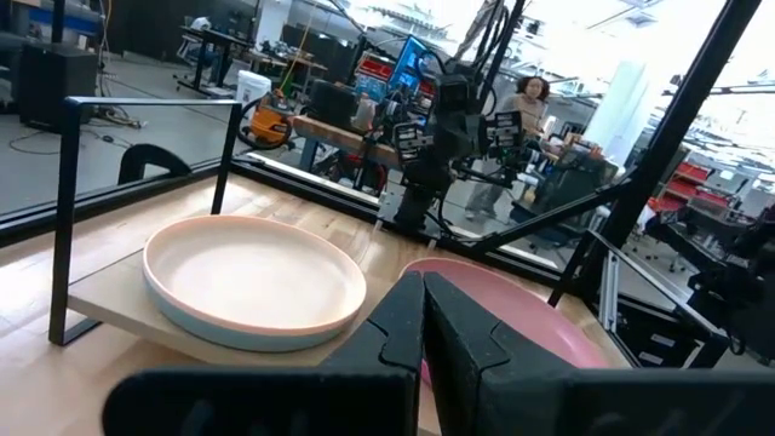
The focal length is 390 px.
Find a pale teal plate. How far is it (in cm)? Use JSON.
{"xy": [260, 339], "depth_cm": 26.9}
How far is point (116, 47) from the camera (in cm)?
469.9
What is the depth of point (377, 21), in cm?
433.5
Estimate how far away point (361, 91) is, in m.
2.05
